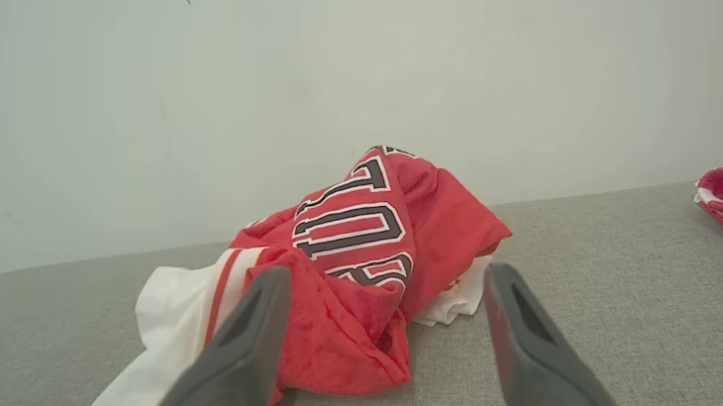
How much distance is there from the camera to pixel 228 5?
62.0 cm

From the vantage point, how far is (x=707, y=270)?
0.932 ft

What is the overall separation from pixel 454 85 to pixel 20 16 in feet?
1.846

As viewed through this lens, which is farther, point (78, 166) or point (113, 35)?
point (78, 166)

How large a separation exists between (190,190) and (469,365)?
0.557 m

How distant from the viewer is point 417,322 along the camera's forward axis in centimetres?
29.6

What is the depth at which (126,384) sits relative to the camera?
238 millimetres

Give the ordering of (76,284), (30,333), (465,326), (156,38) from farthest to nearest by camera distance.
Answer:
(156,38) > (76,284) > (30,333) > (465,326)

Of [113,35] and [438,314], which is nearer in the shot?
[438,314]

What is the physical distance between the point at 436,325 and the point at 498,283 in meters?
0.202

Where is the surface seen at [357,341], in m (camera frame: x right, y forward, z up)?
(-0.002, 0.232, -0.068)

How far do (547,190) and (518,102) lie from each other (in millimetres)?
117

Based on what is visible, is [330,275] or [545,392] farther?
[330,275]

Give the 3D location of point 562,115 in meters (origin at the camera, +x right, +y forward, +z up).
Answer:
(0.241, 0.579, 0.105)

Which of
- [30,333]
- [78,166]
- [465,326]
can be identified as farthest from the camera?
[78,166]

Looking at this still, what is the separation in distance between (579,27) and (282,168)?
401mm

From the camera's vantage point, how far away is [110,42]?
0.665 metres

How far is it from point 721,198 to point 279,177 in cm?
50.9

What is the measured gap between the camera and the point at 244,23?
0.623 metres

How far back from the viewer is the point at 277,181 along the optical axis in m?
0.681

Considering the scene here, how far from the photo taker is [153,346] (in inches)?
9.72

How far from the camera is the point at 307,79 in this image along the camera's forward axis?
62.8cm

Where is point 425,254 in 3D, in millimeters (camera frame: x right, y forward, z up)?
(37, 276, -30)
